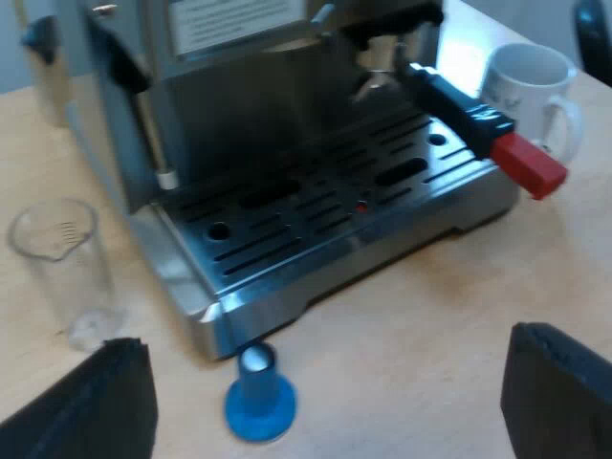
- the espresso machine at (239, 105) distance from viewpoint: 17.9in
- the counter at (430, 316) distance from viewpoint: 18.5in
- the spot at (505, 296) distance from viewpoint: 19.1in
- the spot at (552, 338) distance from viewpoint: 4.2in
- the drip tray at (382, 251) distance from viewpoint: 18.4in
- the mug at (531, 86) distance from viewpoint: 20.9in
